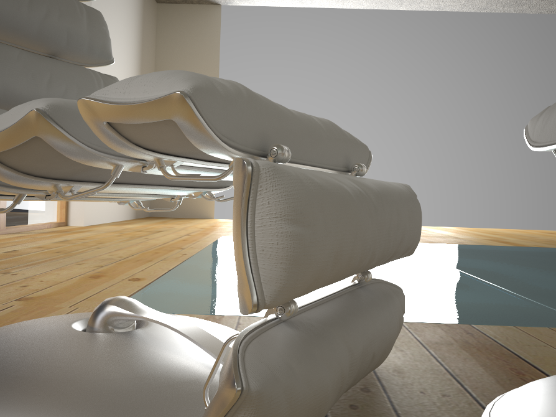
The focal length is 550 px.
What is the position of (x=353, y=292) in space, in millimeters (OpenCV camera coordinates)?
(107, 118, 783)

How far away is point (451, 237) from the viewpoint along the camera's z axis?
4.39 m

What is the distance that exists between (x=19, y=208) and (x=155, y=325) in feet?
9.78

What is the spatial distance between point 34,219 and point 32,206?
0.10 metres

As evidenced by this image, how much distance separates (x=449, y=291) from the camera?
5.56 ft

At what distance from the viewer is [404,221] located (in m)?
0.73

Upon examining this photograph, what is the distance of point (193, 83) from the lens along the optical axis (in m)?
0.47

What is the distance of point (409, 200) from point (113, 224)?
412cm

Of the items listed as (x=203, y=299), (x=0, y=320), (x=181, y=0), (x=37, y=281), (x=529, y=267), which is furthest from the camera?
(x=181, y=0)

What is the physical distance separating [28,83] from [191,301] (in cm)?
68

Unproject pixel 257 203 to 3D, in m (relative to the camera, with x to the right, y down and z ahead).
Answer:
(-0.02, 0.00, 0.43)

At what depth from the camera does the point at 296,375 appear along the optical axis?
1.66ft

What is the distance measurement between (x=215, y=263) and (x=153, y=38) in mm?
4628

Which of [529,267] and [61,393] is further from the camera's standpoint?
[529,267]

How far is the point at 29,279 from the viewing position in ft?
5.42

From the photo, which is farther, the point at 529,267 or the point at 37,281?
the point at 529,267

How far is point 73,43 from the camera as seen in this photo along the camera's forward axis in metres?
1.09

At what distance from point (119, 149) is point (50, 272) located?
139 cm

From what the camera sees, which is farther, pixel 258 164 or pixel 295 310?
pixel 295 310

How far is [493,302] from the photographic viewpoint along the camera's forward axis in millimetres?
1539

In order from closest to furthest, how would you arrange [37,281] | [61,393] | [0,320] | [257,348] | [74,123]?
[257,348] → [74,123] → [61,393] → [0,320] → [37,281]

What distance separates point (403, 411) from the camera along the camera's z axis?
718 mm

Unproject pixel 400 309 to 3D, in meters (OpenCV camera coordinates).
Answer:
(0.19, 0.16, 0.86)
